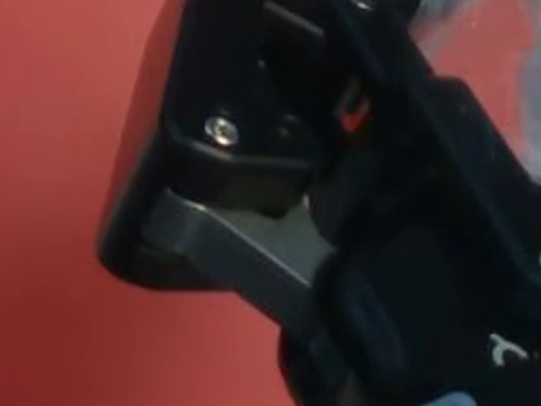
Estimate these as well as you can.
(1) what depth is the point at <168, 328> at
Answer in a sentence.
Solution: It's roughly 43.6 cm from the lens.
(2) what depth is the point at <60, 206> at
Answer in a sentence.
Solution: It's roughly 43.2 cm from the lens.
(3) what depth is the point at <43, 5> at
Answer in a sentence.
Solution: It's roughly 43.7 cm from the lens.
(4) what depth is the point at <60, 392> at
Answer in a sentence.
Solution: It's roughly 42.6 cm from the lens.
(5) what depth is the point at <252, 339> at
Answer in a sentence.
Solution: It's roughly 44.3 cm from the lens.
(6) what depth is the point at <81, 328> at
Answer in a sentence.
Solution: It's roughly 42.9 cm from the lens.
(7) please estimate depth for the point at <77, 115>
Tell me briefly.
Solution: About 43.6 cm from the camera.
